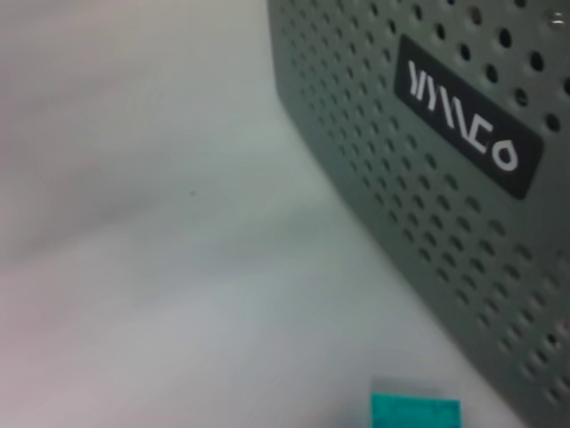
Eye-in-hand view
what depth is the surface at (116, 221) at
Around 261 mm.
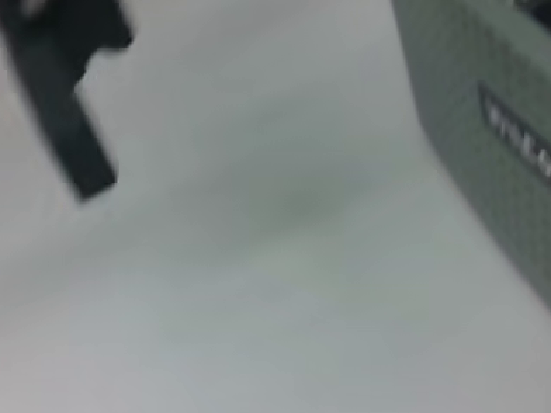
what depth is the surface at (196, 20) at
Around 635 mm.
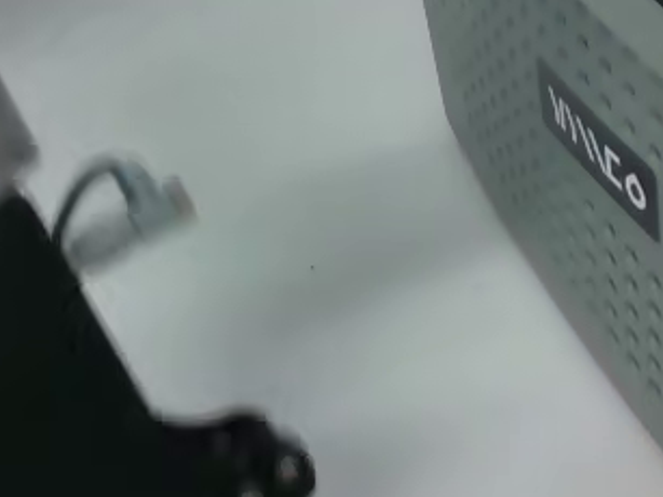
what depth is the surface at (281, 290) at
Around 449 mm.
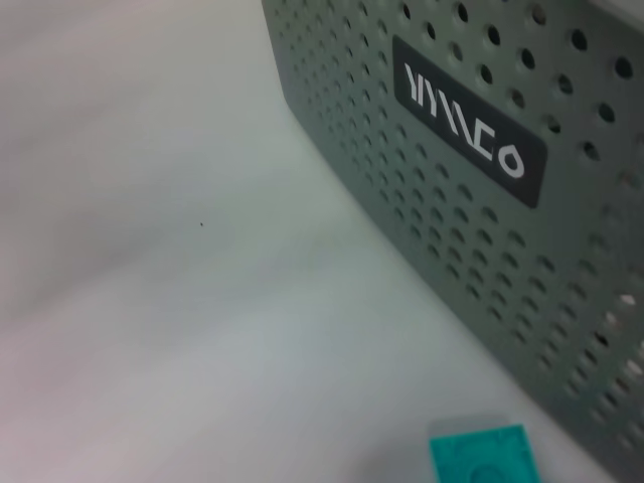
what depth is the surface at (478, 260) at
Around 185 mm.
